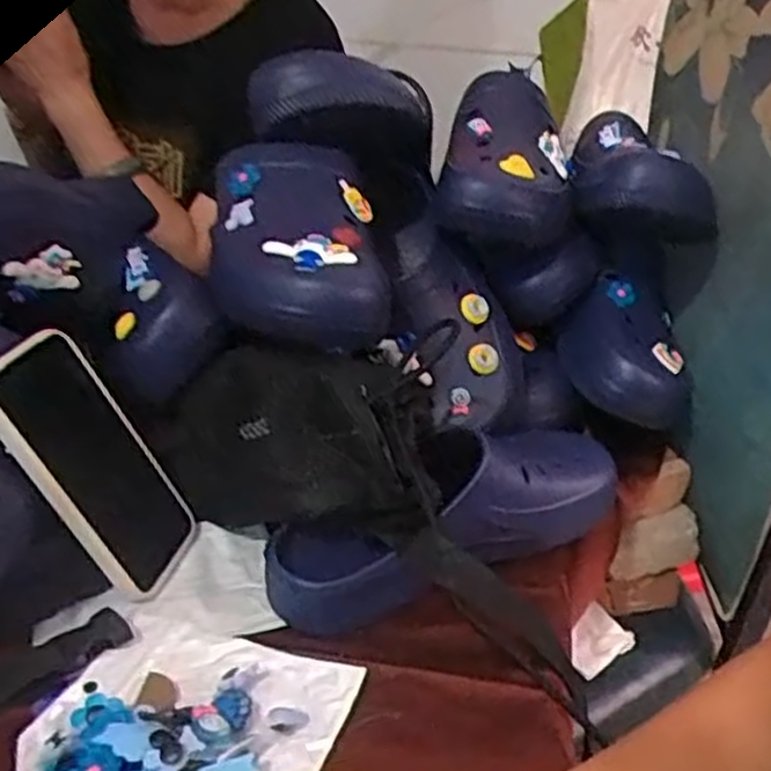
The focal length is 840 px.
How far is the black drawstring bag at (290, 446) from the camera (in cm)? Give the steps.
Edges: (147, 435), (426, 431)
True span ≈ 18.8 cm
Span in the image = √((426 − 147)² + (435 − 431)²) = 279 px
Distance = focal length × true span / span in the image = 840 × 18.8 / 279 = 56.6 cm
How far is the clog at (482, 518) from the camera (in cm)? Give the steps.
Edges: (267, 595), (611, 455)
True span ≈ 25.2 cm
Span in the image = √((611 − 267)² + (595 − 455)²) = 371 px
Distance = focal length × true span / span in the image = 840 × 25.2 / 371 = 57.1 cm
